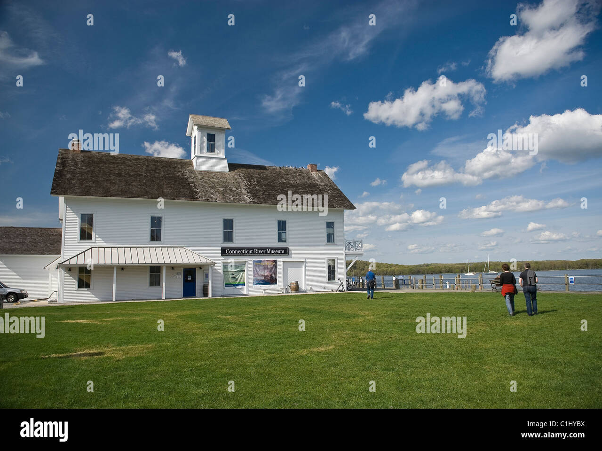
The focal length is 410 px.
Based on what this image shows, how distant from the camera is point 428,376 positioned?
7129 millimetres

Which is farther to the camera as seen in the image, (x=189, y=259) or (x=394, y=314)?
(x=189, y=259)

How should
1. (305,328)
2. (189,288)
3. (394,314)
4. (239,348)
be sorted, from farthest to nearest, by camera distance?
(189,288), (394,314), (305,328), (239,348)

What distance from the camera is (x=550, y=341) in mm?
9597

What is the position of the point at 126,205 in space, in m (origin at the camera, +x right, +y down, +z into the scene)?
(-11.51, -1.35, 26.95)

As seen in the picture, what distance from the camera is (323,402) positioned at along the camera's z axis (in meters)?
5.99

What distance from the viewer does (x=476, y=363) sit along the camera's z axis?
7883 mm

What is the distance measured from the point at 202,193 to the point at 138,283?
7393 millimetres

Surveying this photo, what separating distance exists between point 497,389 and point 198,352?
246 inches

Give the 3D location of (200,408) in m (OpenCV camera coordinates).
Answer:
(-1.45, 2.62, 5.84)

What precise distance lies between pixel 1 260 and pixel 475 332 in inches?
1255

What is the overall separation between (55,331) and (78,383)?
656cm

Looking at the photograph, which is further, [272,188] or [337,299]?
[272,188]

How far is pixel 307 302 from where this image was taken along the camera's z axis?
843 inches

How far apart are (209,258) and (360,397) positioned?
77.4 ft

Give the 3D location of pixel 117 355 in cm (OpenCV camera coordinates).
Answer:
(-411, 291, 913)

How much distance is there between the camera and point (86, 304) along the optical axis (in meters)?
23.4

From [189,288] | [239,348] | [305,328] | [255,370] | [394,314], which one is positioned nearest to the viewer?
[255,370]

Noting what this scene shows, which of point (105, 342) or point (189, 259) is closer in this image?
point (105, 342)

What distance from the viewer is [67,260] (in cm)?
2444

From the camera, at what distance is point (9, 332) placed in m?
12.5

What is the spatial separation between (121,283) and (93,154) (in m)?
10.1

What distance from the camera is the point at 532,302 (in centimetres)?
1384
